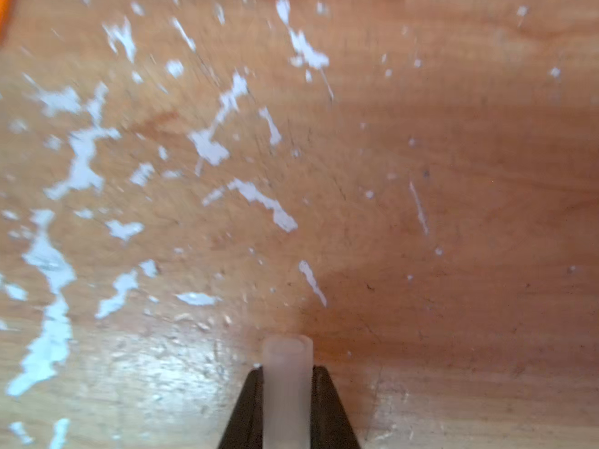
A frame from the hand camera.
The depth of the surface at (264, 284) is 0.124 m.
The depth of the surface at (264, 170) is 0.125 m.
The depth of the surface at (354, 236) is 0.125 m.
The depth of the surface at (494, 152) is 0.126 m.
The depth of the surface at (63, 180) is 0.124 m.
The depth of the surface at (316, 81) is 0.125 m.
